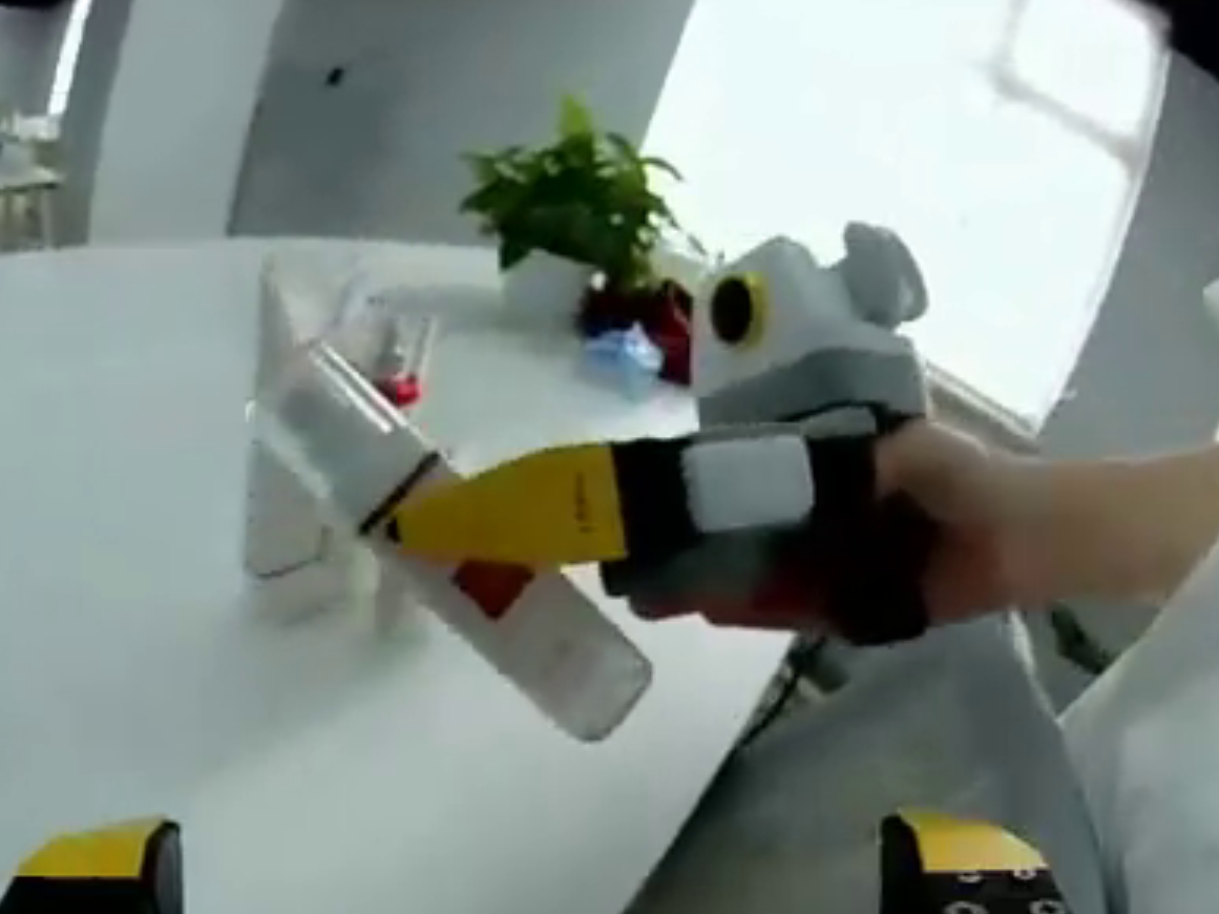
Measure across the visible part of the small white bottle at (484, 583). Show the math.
True span ≈ 12.3 cm
Endpoints: (275, 377), (623, 720)
Span in pixels = √((623 - 275)² + (720 - 377)²) = 489 px
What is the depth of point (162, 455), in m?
0.444
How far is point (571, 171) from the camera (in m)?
0.952
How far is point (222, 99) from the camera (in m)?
2.136
